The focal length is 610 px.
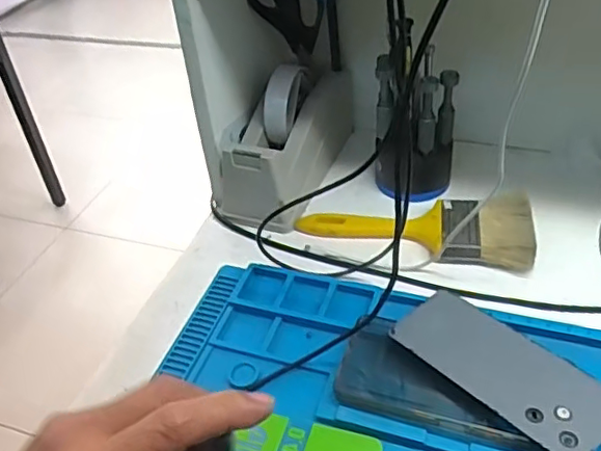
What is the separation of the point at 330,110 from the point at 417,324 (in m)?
0.278

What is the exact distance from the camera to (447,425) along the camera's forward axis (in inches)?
16.78

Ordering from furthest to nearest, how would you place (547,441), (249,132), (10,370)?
(10,370) → (249,132) → (547,441)

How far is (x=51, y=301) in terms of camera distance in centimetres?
161.8

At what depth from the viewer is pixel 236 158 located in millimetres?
580

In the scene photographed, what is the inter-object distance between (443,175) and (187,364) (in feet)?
1.076

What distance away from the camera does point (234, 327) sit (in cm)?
52.0

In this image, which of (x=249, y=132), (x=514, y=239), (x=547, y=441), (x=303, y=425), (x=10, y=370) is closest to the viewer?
(x=547, y=441)

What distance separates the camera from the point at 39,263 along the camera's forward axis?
1.672m

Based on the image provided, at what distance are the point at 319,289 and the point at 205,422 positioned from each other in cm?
26.3

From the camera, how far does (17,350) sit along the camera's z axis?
60.91 inches

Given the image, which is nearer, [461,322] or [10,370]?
[461,322]

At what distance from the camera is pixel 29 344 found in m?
1.567

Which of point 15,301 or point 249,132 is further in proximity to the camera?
point 15,301

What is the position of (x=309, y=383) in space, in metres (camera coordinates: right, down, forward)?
(0.007, 0.120, 0.462)

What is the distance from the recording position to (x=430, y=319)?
0.484 m

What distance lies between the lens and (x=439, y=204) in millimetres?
600

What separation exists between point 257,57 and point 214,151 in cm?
12.2

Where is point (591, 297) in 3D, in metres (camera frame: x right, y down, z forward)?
(0.244, 0.061, 0.511)

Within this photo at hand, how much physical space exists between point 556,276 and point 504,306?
0.063 meters

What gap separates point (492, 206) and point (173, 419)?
15.68 inches

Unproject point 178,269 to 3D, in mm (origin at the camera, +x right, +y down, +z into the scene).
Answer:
(-117, 42, 585)
